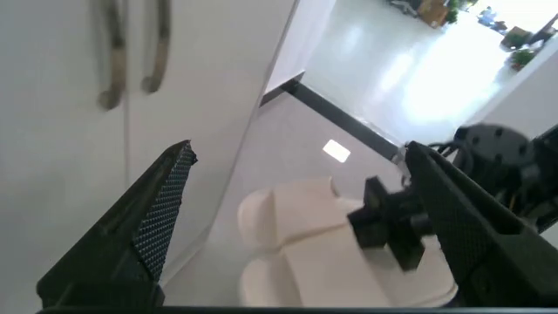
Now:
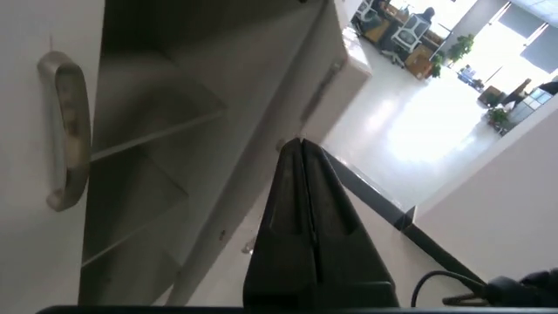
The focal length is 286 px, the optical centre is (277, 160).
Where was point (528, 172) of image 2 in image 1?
[548, 103]
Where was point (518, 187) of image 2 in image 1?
[537, 121]
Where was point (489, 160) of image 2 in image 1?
[506, 96]
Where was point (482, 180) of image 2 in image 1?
[499, 119]
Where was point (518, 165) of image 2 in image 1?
[537, 98]
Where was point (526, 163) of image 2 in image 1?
[545, 95]
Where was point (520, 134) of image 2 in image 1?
[538, 65]
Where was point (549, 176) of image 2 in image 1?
out of view
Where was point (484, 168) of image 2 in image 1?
[501, 106]
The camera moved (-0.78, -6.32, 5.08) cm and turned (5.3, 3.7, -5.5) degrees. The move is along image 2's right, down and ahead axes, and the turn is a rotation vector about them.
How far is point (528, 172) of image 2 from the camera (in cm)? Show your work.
In image 1: (548, 103)
Lens distortion: small
With the camera's turn undone = (548, 103) rotated by (-5.3, -3.7, 5.5) degrees = (515, 156)
Disparity in y = 156 − 172 = -16 px
Pixels from centre = 156 − 160 = -4 px
Depth = (focal length × move down − pixels from centre × move ahead) / disparity = (286 × (-6.32) − (-4) × 5.08) / (-16) = (-1807.52 − (-20.32)) / (-16) = -1787.2 / (-16) = 111.7 cm
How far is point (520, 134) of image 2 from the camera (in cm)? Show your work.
In image 1: (538, 65)
Lens distortion: small
With the camera's turn undone = (538, 65) rotated by (-5.3, -3.7, 5.5) degrees = (507, 120)
Disparity in y = 120 − 134 = -14 px
Pixels from centre = 120 − 160 = -40 px
Depth = (focal length × move down − pixels from centre × move ahead) / disparity = (286 × (-6.32) − (-40) × 5.08) / (-14) = (-1807.52 − (-203.2)) / (-14) = -1604.32 / (-14) = 114.6 cm
